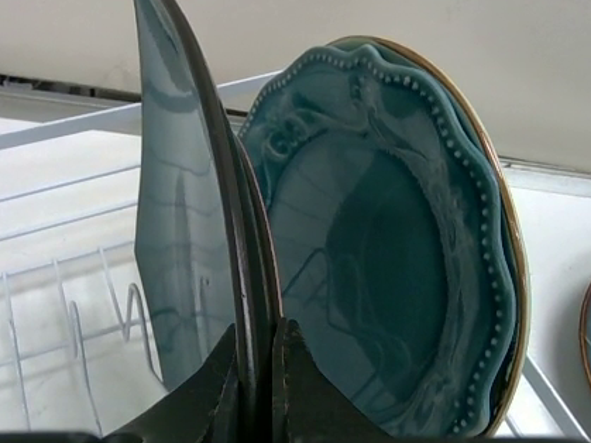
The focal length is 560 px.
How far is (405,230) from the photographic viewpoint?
22.4 centimetres

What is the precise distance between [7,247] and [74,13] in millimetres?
195

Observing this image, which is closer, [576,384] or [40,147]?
[576,384]

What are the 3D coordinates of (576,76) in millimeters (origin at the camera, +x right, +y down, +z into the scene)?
(218, -112, 443)

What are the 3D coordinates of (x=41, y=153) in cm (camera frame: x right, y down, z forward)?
(-20.0, -5.4, 44.0)

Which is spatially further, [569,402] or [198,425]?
[569,402]

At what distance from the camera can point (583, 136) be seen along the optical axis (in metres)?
0.48

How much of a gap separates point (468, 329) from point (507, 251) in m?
0.03

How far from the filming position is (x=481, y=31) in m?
0.42

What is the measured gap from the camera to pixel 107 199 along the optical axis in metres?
0.41

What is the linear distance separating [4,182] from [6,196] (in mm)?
18

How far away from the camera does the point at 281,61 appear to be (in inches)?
18.07

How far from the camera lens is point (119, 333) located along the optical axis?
34.6 centimetres

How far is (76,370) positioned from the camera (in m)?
0.33

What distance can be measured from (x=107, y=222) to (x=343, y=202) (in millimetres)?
212

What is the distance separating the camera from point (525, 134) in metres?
0.49

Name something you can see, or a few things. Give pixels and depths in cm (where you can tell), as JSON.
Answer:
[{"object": "standing teal scalloped plate", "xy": [395, 247], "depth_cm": 23.0}, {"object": "upright teal square plate", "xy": [177, 205]}]

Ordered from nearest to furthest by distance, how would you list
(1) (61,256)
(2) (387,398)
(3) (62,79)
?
(2) (387,398), (1) (61,256), (3) (62,79)
